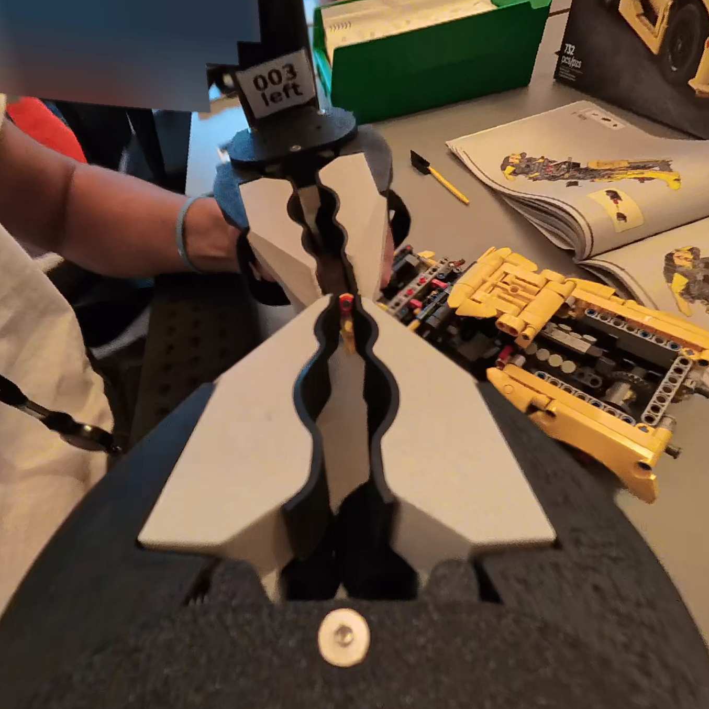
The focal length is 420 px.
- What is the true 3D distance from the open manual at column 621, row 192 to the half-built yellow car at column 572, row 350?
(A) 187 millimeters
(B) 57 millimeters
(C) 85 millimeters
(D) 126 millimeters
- (A) 187 millimeters
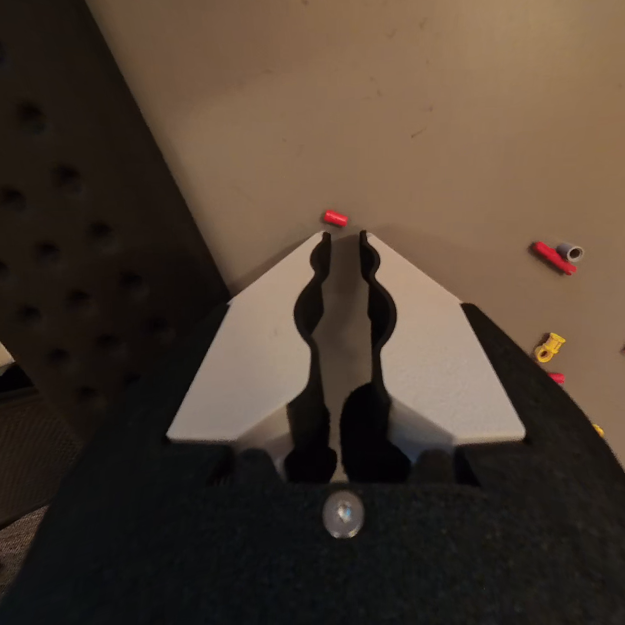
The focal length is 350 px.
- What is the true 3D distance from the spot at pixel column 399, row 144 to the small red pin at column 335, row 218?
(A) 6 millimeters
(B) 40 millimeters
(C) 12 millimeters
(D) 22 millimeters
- (B) 40 millimeters
